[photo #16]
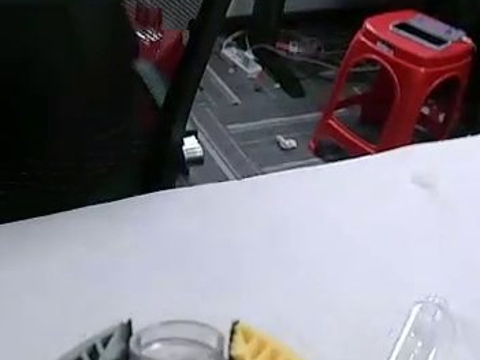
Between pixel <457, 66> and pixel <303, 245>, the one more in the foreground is pixel <303, 245>.
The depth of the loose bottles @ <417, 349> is 0.5 meters.
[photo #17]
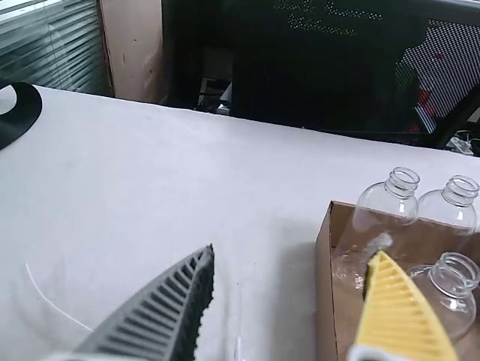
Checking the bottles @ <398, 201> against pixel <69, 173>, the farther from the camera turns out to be pixel <69, 173>.
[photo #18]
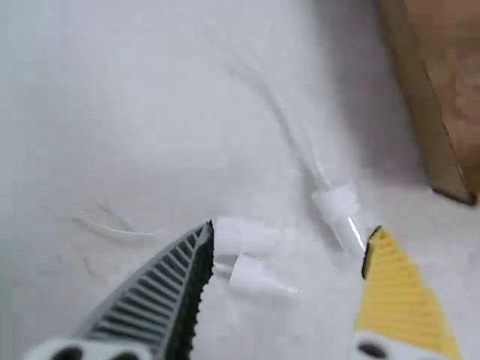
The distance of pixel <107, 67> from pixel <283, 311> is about 0.2 meters.
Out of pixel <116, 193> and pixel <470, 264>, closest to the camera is pixel <470, 264>.
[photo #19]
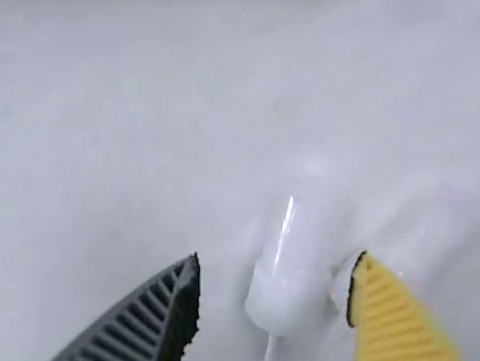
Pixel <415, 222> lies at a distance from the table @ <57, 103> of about 0.1 meters.
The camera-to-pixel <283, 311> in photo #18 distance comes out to 0.2 meters.
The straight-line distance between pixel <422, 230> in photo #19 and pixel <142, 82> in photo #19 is 0.1 meters.
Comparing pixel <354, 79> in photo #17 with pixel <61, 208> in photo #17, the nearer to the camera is pixel <61, 208> in photo #17.
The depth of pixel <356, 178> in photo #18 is 0.2 meters.
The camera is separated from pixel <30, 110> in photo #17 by 0.5 meters.
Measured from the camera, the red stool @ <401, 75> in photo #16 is 1.6 meters away.
